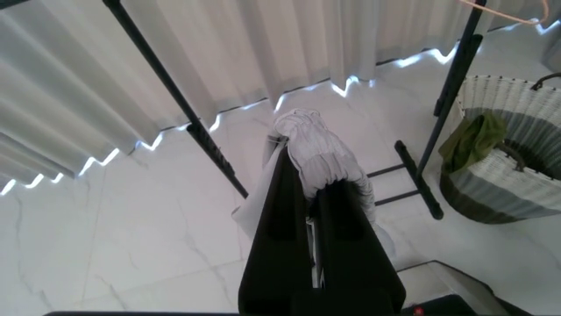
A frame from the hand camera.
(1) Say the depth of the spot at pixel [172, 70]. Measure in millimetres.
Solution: about 1351 millimetres
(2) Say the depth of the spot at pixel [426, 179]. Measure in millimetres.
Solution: about 1278 millimetres
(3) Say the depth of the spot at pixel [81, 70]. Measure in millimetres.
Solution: about 1291 millimetres
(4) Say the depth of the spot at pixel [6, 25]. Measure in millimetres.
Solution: about 1073 millimetres
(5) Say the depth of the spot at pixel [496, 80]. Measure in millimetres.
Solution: about 954 millimetres
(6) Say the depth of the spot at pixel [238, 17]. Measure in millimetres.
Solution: about 1253 millimetres
